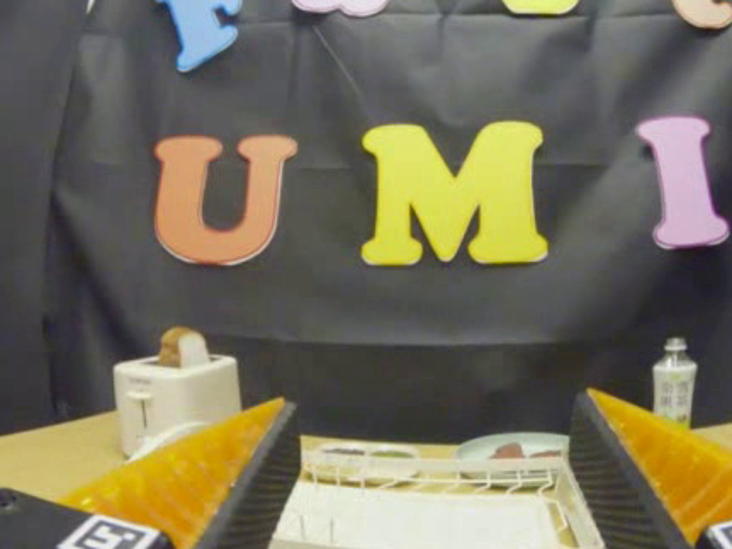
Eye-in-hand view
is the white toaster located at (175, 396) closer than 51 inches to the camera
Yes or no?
Yes
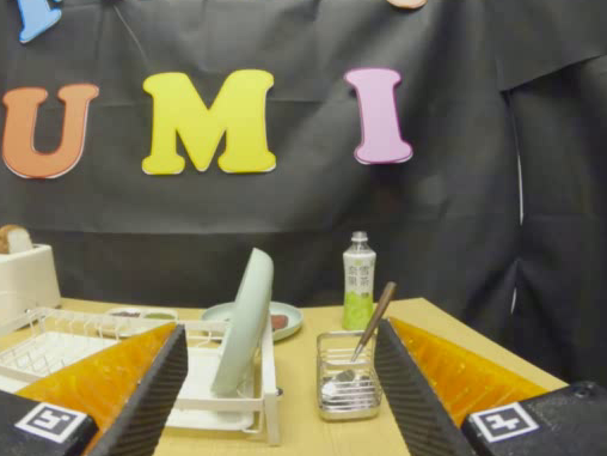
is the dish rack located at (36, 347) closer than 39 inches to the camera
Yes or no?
Yes
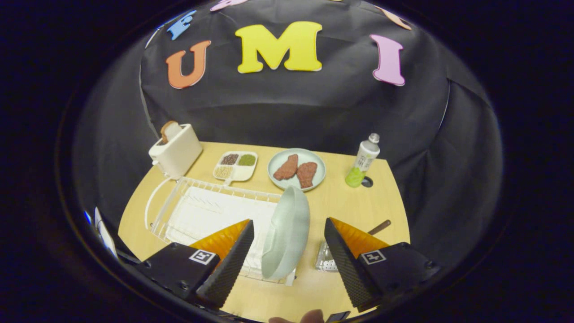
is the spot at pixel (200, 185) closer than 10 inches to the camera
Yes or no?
No
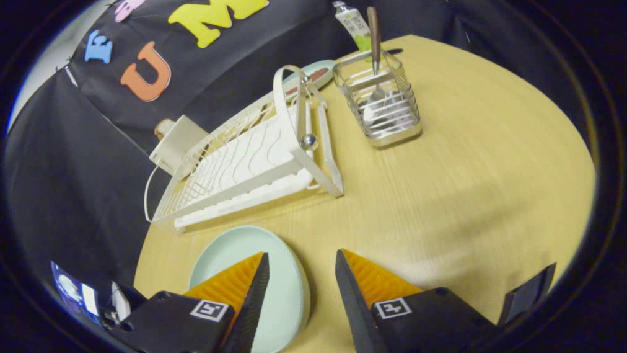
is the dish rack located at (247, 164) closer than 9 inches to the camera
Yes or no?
No
